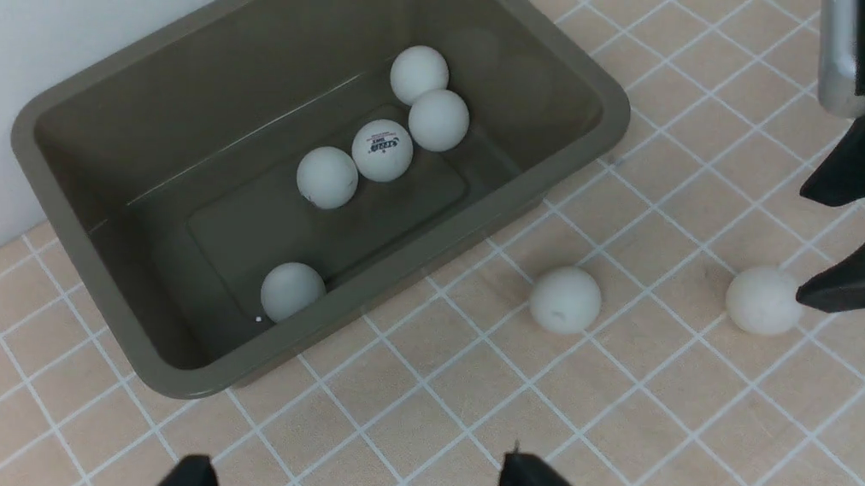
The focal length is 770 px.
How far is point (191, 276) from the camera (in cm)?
50.5
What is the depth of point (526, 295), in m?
0.479
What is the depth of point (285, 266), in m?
0.464
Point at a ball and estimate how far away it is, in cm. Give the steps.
Position in the image: (566, 297)
Endpoints: (529, 300), (601, 300)
Size in the image = 601 - 529 = 72 px
Physical size ≈ 4.0 cm
Distance = focal length * physical size / size in the image = 770 * 4.0 / 72 = 42.8 cm
